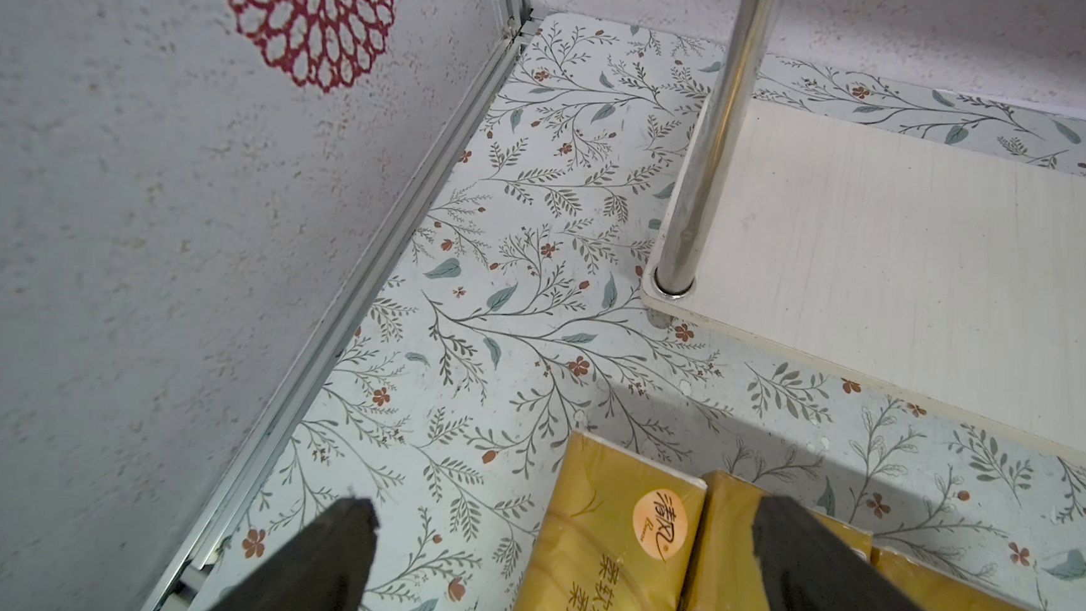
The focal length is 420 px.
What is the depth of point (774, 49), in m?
0.489
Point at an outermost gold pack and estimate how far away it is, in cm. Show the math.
Location: (598, 597)
Endpoints: (534, 545), (679, 593)
Apparent span = √((679 − 534)² + (593 − 545)²) = 153 px
Real span ≈ 7.8 cm
Distance from the camera = focal length × real span / apparent span = 420 × 7.8 / 153 = 21.4 cm
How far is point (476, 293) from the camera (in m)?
0.374
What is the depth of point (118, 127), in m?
0.239
